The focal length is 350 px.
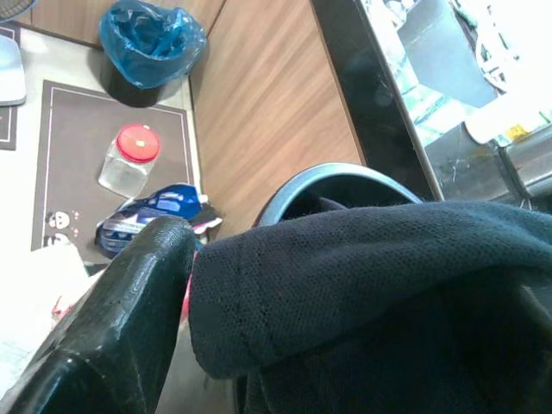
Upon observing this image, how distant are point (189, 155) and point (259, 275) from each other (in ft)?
3.410

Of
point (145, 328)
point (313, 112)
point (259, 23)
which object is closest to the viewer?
point (145, 328)

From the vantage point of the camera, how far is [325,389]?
2.95 inches

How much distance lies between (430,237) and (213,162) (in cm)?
97.9

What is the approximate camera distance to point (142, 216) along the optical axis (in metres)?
0.820

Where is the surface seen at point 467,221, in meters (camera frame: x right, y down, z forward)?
(0.037, 0.003, 0.068)

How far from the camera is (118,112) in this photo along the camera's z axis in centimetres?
100.5

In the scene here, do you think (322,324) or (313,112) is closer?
(322,324)

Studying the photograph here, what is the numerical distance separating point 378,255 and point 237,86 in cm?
90.5

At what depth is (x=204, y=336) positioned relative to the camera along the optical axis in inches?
2.76

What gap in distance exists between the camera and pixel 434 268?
63 millimetres

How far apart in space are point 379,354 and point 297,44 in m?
0.727

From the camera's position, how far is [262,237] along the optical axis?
0.077 meters

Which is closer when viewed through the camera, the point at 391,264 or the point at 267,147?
the point at 391,264

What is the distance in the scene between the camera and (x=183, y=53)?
93.4cm

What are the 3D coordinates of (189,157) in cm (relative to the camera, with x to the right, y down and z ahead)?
(-28.0, -15.4, 105.7)

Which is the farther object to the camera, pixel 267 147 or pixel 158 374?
pixel 267 147

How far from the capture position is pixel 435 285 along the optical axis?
7.1cm

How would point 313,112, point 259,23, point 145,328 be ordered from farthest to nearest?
point 259,23, point 313,112, point 145,328

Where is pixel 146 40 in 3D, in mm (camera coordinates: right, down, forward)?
(-369, -456, 936)

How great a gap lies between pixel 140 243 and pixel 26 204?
94.0cm

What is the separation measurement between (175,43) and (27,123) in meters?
0.439

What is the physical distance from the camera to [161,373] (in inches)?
2.85
